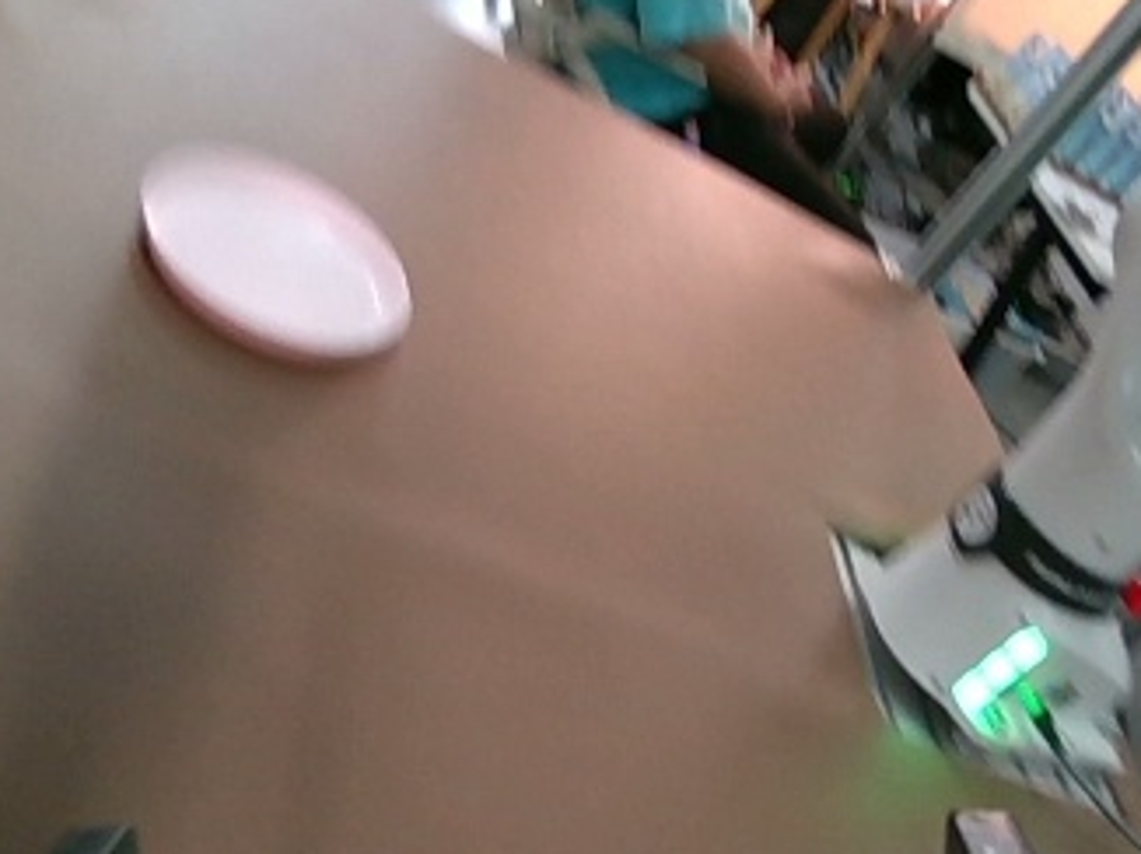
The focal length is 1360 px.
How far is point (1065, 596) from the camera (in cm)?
91.6
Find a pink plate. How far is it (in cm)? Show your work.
Location: (278, 250)
Opposite edges: (142, 194), (408, 327)
Apparent size = √((408 − 142)² + (327 − 194)²) = 297 px
True size ≈ 19.2 cm
Depth = focal length × true size / apparent size = 1360 × 19.2 / 297 = 87.9 cm
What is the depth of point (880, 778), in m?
0.860
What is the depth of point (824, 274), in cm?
149.6
